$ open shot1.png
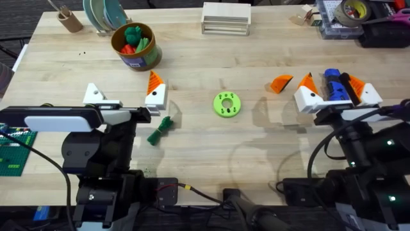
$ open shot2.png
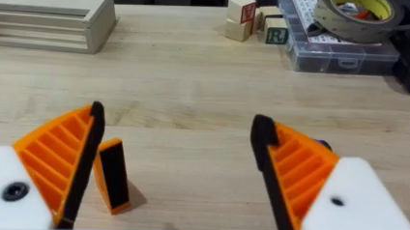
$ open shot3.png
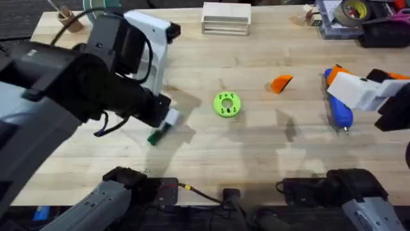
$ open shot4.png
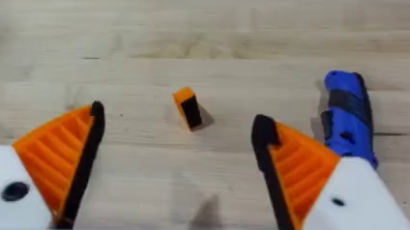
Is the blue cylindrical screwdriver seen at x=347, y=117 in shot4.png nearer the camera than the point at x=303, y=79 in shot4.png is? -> Yes.
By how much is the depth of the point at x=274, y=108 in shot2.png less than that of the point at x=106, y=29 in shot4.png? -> 4.3 in.
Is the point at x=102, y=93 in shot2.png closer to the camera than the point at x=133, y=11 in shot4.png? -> Yes.
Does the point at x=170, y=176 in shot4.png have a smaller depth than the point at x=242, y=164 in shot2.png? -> No.
